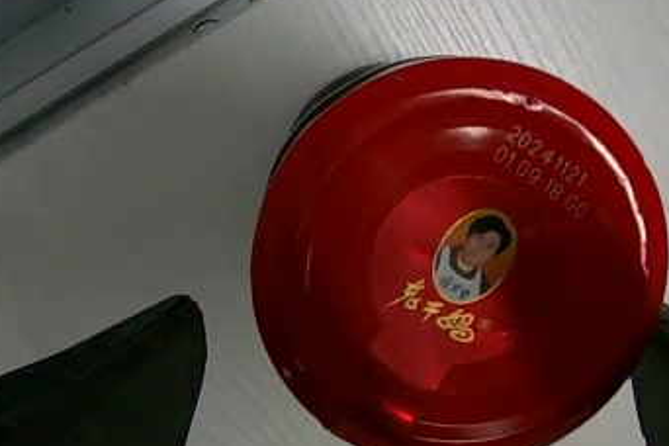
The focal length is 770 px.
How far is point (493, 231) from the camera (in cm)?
12.3
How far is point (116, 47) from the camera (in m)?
0.231
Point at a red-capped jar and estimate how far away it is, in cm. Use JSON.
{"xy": [462, 243], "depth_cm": 12.3}
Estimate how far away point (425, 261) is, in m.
0.123
